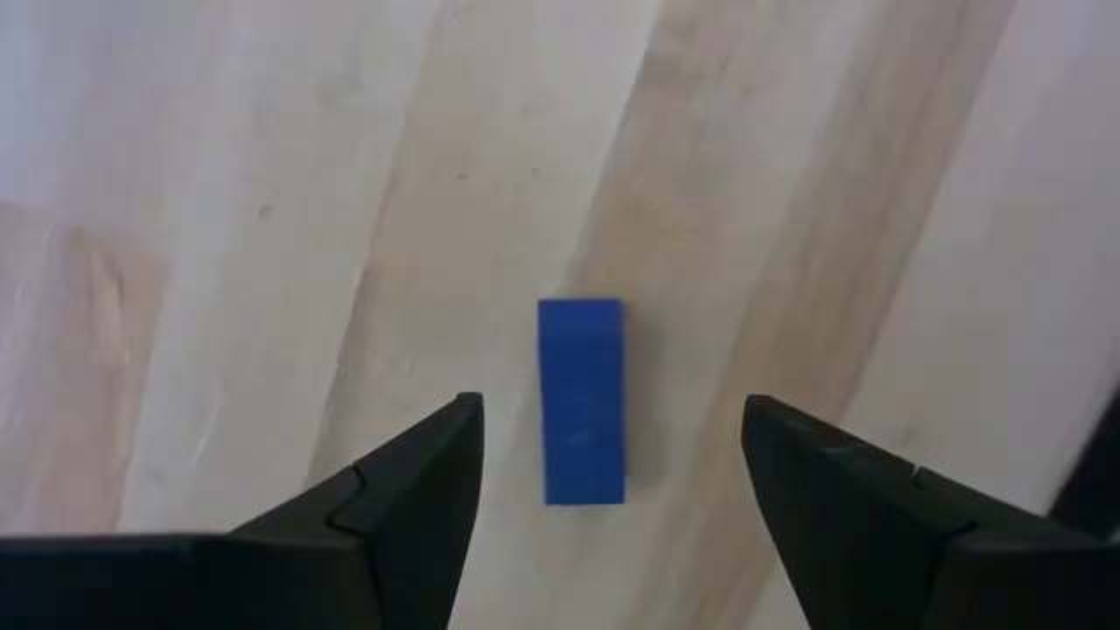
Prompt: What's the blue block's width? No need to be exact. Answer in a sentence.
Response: The estimated width of the blue block is 2 cm.

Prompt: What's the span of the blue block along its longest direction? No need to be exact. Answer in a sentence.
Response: The estimated length of the blue block is 5 cm.

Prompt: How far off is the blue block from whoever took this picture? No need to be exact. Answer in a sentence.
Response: Along the camera's viewing axis, the blue block is 14 cm out.

